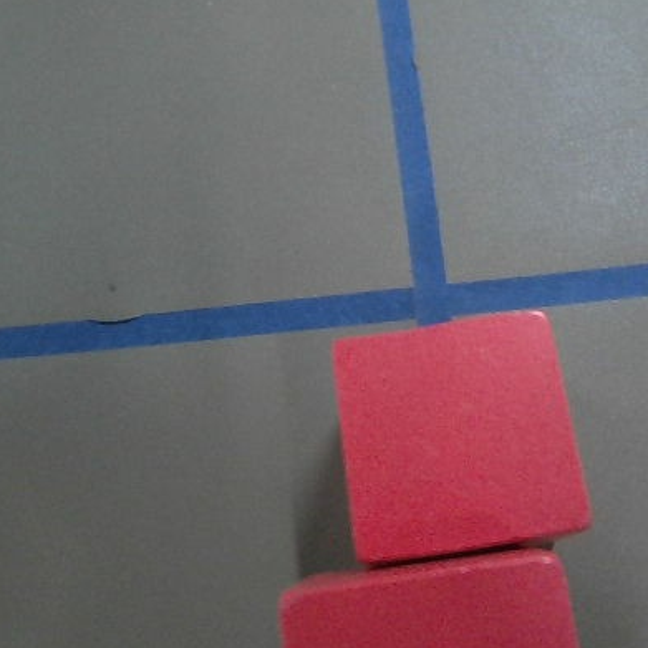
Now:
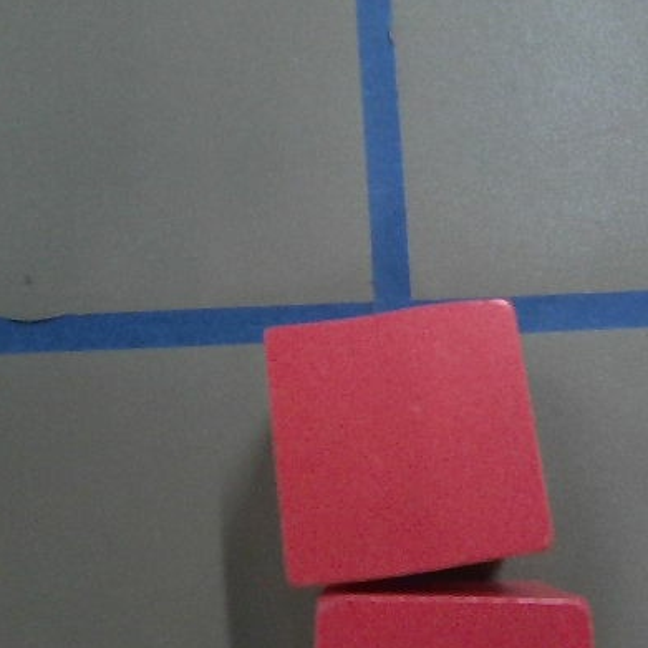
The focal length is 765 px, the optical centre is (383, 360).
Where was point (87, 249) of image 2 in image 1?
[160, 258]
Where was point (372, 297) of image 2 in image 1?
[411, 284]
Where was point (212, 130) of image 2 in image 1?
[264, 151]
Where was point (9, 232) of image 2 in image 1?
[93, 248]
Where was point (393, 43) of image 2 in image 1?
[417, 67]
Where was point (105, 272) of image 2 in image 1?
[177, 277]
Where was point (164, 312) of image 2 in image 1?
[230, 307]
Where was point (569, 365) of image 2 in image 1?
[592, 332]
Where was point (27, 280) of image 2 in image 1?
[110, 288]
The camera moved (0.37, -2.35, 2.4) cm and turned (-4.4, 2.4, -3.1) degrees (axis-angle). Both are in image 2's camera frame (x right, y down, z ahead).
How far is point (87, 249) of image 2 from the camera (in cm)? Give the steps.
In image 1: (160, 258)
Lens distortion: small
Corrected for the turn = (160, 258) rotated by (4.4, -2.4, 3.1) degrees = (129, 183)
Shift in y = 183 - 249 = -66 px
Pixels from centre = 183 - 360 = -177 px
Depth = (focal length * move down - pixels from centre * move ahead) / shift = (765 * (-2.35) - (-177) * 2.4) / (-66) = (-1797.75 - (-424.8)) / (-66) = -1372.95 / (-66) = 20.8 cm
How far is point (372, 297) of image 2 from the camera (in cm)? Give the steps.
In image 1: (411, 284)
Lens distortion: small
Corrected for the turn = (411, 284) rotated by (4.4, -2.4, 3.1) degrees = (385, 225)
Shift in y = 225 - 297 = -72 px
Pixels from centre = 225 - 360 = -135 px
Depth = (focal length * move down - pixels from centre * move ahead) / shift = (765 * (-2.35) - (-135) * 2.4) / (-72) = (-1797.75 - (-324)) / (-72) = -1473.75 / (-72) = 20.5 cm
